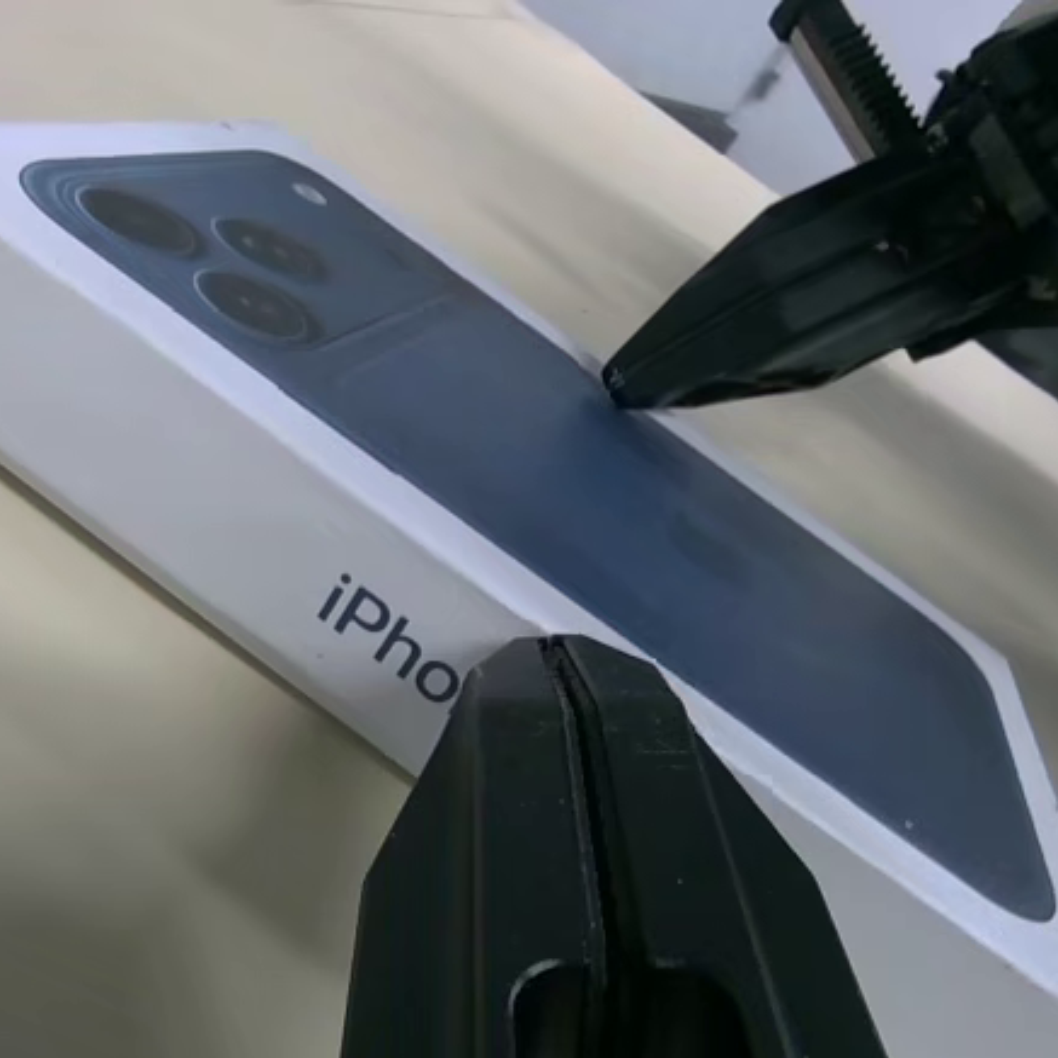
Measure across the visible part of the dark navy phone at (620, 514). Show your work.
True span: about 16.1 cm
Edges: (133, 158), (1027, 813)
Span in the image = sqrt((1027 - 133)^2 + (813 - 158)^2) = 1108 px
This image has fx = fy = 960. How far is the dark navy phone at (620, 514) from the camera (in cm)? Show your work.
Depth = focal length * true span / span in the image = 960 * 16.1 / 1108 = 13.9 cm
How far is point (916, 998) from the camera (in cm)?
10.8
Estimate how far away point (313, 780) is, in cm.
11.3
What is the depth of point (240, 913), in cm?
10.0
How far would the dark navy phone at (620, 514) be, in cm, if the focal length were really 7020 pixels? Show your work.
Depth = focal length * true span / span in the image = 7020 * 16.1 / 1108 = 102.0 cm
